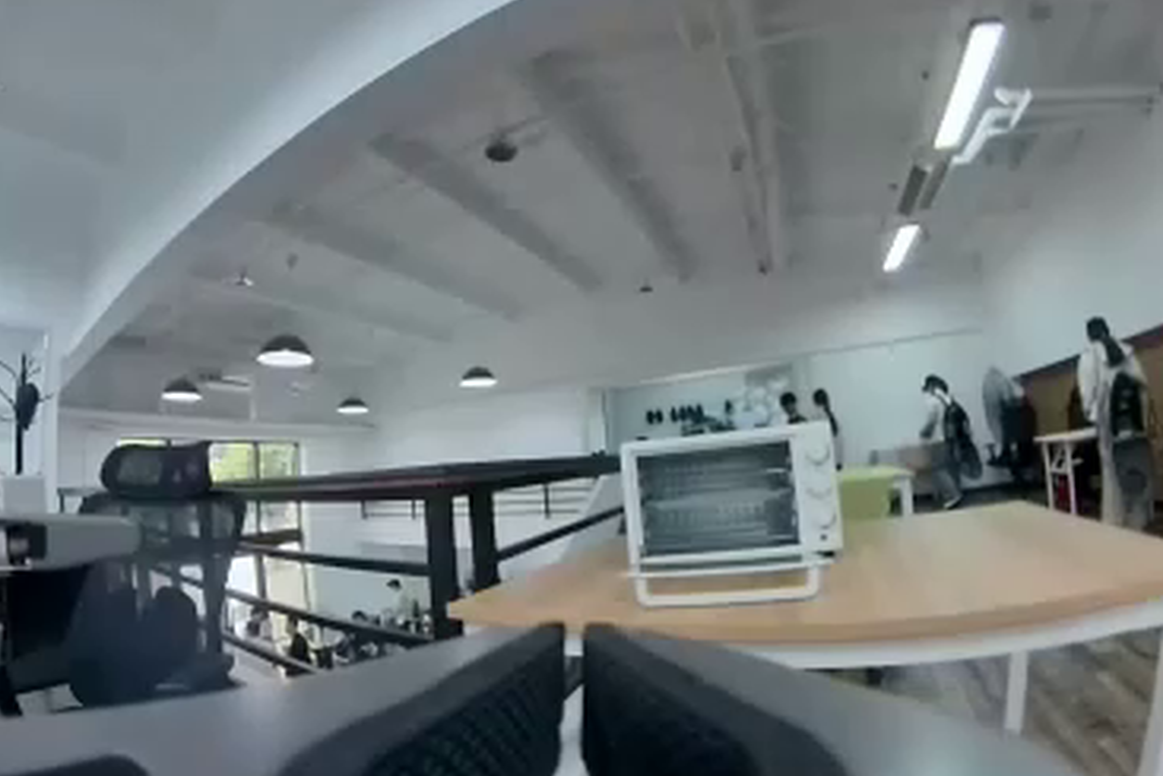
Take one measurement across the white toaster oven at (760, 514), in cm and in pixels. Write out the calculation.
Physical span ≈ 42.0 cm
Endpoints: (629, 529), (837, 506)
Span in the image = √((837 − 629)² + (529 − 506)²) = 209 px
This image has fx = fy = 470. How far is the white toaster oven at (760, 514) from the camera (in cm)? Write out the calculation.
Depth = focal length × physical span / span in the image = 470 × 42.0 / 209 = 94.4 cm
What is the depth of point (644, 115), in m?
3.507
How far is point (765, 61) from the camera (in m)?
2.866
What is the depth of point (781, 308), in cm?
601.4
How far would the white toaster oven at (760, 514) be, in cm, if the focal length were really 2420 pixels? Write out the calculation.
Depth = focal length × physical span / span in the image = 2420 × 42.0 / 209 = 486.3 cm
